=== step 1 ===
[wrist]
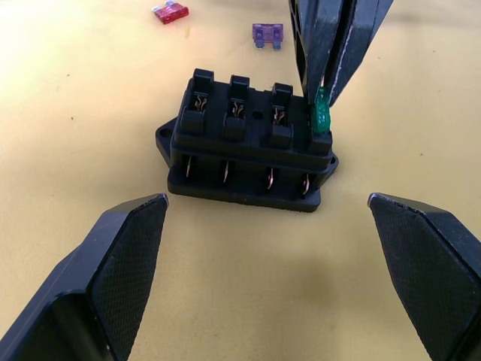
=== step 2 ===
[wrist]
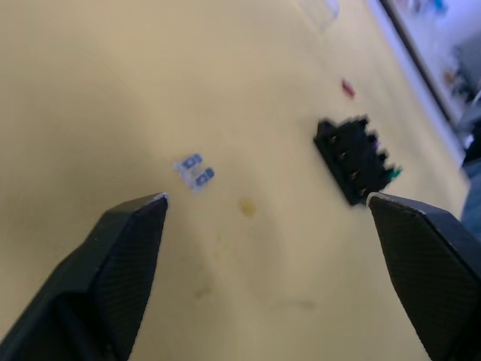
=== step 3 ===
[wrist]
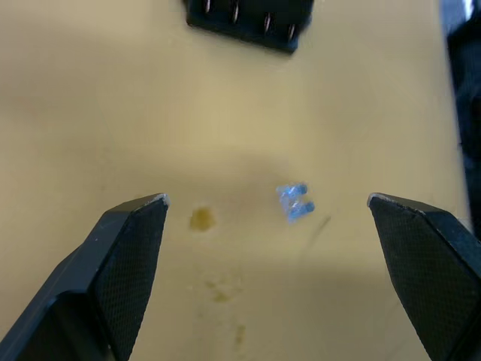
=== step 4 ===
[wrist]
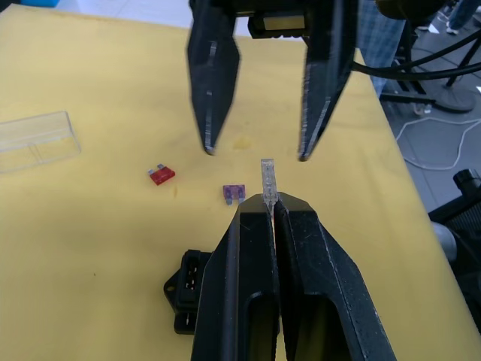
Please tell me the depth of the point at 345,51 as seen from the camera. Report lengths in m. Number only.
0.100
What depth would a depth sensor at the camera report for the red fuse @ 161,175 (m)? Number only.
0.247
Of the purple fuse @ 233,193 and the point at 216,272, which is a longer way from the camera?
purple fuse @ 233,193
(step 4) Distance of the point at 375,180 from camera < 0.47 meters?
yes
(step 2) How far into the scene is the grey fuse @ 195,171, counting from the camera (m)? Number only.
0.143
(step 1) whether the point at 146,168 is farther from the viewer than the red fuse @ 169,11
no
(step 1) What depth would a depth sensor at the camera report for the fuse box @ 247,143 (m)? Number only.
0.110
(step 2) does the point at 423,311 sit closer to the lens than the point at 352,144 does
yes
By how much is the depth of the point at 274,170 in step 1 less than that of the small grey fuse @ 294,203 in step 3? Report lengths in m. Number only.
0.024
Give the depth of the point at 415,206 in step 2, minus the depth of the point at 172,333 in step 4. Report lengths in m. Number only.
-0.095
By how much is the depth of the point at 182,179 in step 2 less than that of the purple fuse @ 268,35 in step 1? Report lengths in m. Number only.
0.035
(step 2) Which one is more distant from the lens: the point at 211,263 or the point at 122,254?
point at 211,263
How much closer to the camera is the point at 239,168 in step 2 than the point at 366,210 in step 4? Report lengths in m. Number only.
0.083
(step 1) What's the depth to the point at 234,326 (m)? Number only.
0.100
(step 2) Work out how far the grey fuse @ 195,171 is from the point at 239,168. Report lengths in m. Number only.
0.030
